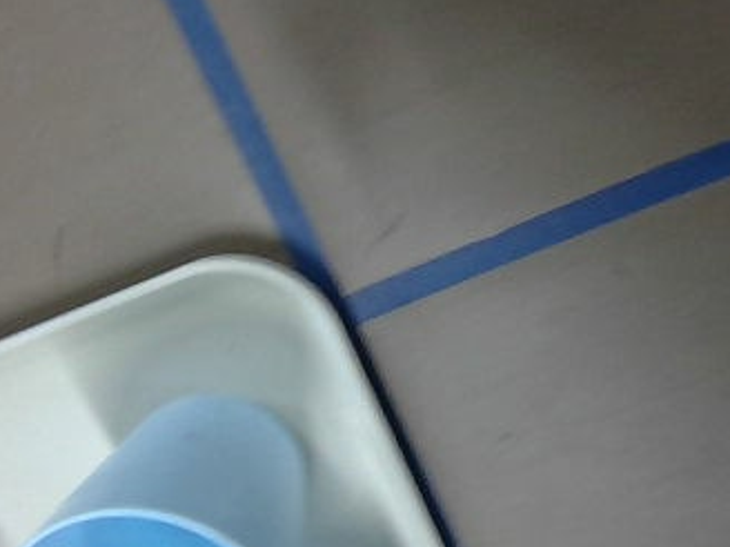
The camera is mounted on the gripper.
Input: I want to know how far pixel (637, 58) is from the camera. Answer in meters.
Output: The depth of pixel (637, 58) is 0.302 m.
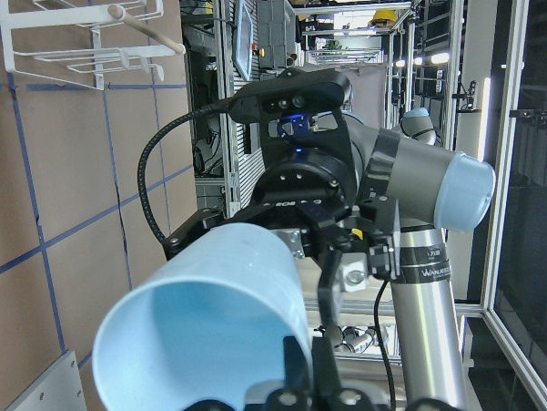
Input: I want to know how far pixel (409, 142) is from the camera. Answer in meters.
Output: The depth of pixel (409, 142) is 0.403 m.
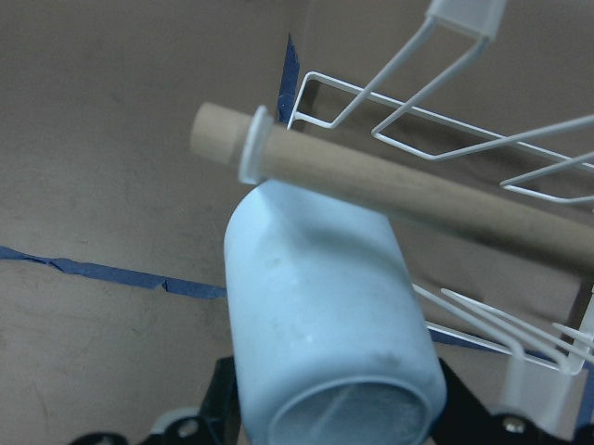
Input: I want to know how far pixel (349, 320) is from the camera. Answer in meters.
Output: The depth of pixel (349, 320) is 0.109 m.
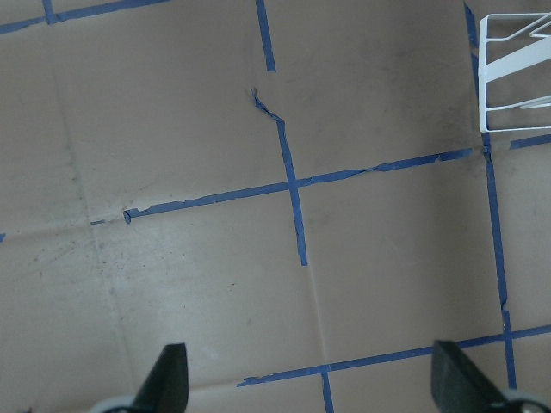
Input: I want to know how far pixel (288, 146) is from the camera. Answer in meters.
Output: The depth of pixel (288, 146) is 0.478 m.
